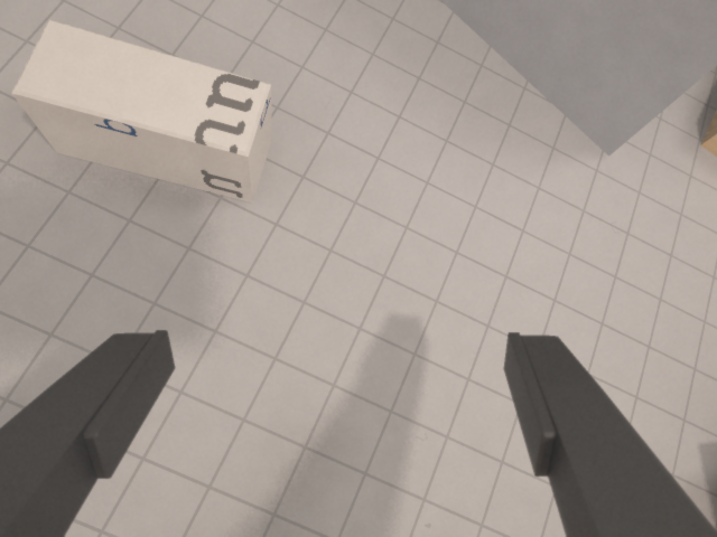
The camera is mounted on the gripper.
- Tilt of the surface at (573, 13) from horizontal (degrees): 90 degrees
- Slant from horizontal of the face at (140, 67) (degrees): 0 degrees
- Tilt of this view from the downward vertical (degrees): 19 degrees
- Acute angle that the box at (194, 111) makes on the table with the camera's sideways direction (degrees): 12 degrees
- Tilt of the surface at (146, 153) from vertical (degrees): 0 degrees
